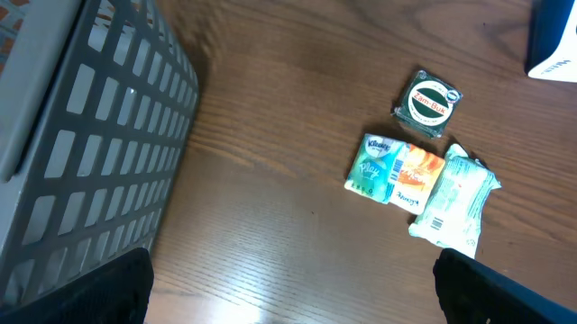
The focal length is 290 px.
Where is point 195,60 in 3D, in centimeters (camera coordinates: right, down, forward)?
(-12.8, -13.6, 39.0)

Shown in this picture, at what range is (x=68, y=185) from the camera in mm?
168

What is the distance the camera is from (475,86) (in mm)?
382

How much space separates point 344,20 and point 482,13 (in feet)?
0.604

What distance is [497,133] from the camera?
1.245ft

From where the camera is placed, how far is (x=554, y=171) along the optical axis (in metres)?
0.376

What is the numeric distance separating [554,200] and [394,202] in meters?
0.217

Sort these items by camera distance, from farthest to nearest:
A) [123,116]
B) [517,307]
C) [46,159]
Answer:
[123,116]
[46,159]
[517,307]

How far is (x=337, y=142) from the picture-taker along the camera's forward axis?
383 mm

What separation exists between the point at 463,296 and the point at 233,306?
35.7 centimetres

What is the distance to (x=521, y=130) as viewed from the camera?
1.243 feet

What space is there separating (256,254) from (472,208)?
0.270 meters

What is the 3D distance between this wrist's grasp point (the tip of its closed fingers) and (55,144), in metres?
0.137

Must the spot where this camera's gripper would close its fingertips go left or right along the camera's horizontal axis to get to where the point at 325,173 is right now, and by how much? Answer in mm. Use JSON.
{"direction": "right", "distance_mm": 45}

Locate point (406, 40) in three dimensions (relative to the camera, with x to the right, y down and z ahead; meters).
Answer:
(0.153, -0.163, 0.387)

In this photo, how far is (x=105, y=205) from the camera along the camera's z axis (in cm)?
21.6

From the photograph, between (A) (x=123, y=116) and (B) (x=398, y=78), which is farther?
(B) (x=398, y=78)

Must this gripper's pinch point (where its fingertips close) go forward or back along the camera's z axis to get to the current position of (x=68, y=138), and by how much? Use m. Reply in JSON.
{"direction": "forward", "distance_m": 0.061}

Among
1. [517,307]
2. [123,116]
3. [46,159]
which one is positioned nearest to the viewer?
[517,307]

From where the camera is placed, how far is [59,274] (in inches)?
7.16

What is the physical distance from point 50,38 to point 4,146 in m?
0.052

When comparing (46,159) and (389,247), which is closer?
(46,159)

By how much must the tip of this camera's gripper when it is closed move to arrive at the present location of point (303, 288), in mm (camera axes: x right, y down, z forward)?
(17, 129, 281)

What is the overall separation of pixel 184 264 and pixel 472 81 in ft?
1.470

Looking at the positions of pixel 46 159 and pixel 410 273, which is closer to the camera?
pixel 46 159

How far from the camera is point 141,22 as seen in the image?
194 millimetres

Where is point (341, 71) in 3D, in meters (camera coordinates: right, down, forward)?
(0.066, -0.120, 0.386)
